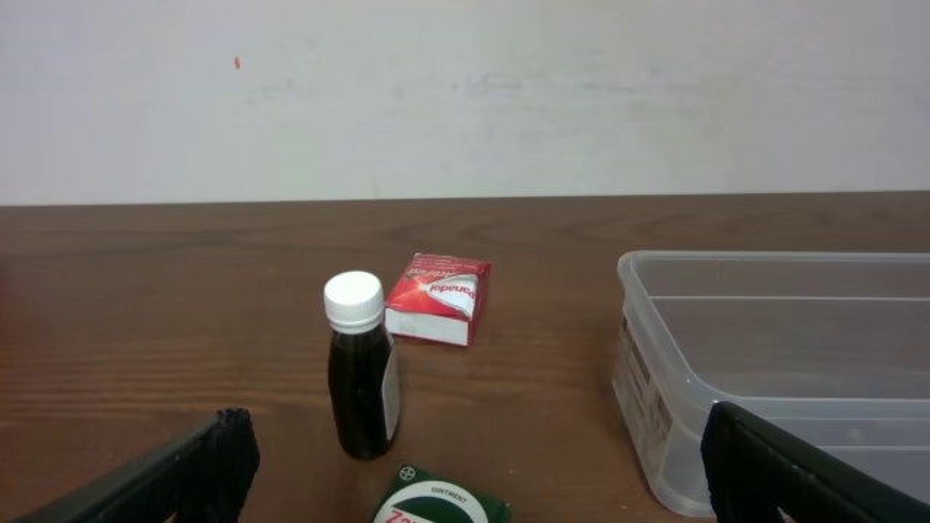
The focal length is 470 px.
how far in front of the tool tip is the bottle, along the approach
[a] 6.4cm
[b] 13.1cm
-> b
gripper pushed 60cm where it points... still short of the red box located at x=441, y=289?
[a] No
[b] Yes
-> a
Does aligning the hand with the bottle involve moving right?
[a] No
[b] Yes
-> a
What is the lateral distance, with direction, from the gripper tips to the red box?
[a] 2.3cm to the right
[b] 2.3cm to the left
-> b
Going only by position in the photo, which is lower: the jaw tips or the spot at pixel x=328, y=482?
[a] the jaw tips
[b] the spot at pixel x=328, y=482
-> b
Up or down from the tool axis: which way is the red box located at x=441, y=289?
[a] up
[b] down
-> b
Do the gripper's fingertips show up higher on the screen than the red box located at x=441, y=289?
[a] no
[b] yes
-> a
